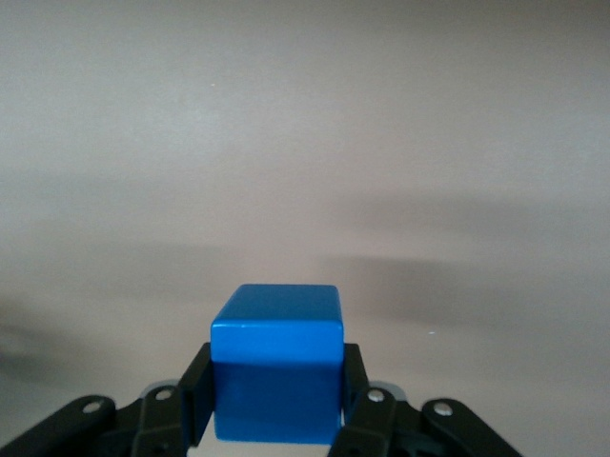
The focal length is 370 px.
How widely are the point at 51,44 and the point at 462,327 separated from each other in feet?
1.441

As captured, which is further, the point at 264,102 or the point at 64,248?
the point at 64,248

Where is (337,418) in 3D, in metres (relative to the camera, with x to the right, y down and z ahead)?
(0.011, 0.069, 0.135)

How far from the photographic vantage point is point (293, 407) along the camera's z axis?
0.441ft

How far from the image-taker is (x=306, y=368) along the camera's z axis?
13.3 centimetres

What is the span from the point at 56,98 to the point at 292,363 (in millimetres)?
336

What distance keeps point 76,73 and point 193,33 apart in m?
0.112

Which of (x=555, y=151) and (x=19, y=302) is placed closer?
(x=555, y=151)

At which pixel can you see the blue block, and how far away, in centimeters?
(277, 364), 13.3 centimeters

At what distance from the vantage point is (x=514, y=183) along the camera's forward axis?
302mm

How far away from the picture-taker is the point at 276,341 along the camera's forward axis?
0.433 ft

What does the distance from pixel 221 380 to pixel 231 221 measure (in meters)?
0.210

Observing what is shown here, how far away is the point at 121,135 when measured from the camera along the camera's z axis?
32.7 cm

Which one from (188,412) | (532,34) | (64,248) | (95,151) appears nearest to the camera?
(188,412)

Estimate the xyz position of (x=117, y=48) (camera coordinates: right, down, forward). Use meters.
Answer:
(-0.162, -0.156, 0.313)

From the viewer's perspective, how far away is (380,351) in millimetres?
342

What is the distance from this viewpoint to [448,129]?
299 millimetres

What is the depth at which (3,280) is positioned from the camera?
14.50 inches
